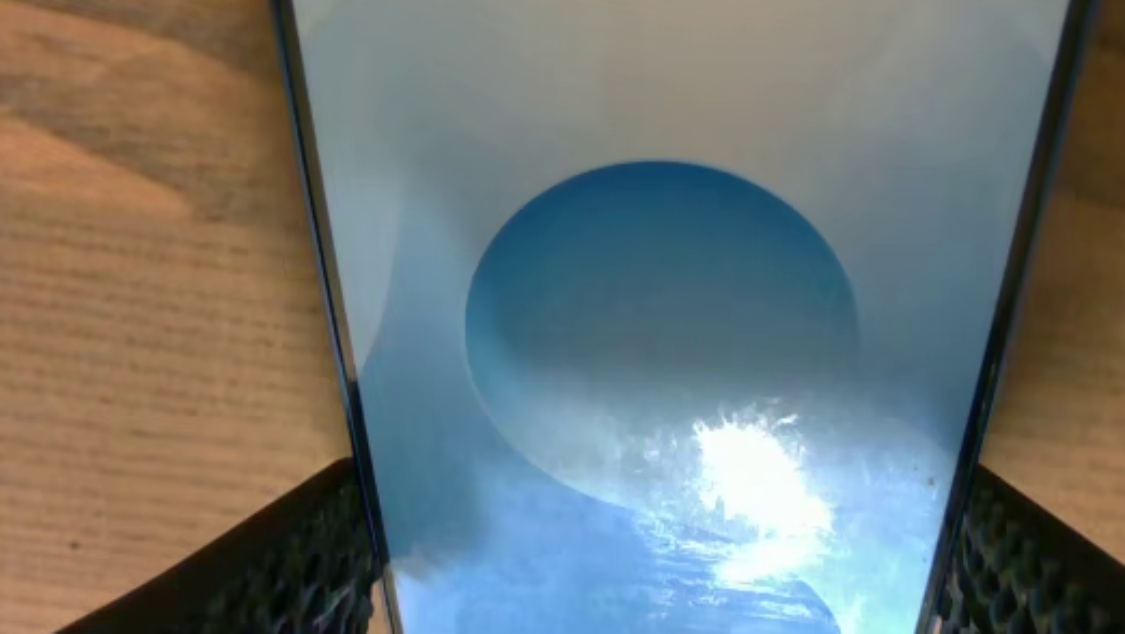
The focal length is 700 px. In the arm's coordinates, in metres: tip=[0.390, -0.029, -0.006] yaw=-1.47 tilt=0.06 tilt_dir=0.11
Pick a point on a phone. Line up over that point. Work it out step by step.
Phone: pixel (677, 87)
Where the gripper would land: (660, 500)
Error right in the picture ~ 0.001 m
Error up in the picture ~ 0.056 m
Picture right, in the arm's axes = (cos(yaw), sin(yaw)) = (cos(-1.47), sin(-1.47)) = (0.101, -0.995)
Picture up, in the arm's axes = (-sin(yaw), cos(yaw)) = (0.995, 0.101)
Move = error right * picture right + error up * picture up = 0.001 * (0.101, -0.995) + 0.056 * (0.995, 0.101) = (0.056, 0.005) m
New position = tip + move = (0.390, -0.029) + (0.056, 0.005) = (0.446, -0.024) m
Distance to move = sqrt(0.056**2 + 0.005**2) = 0.056 m
Lined up to begin with (within 0.02 m)? 0.056 >= 0.02, so no
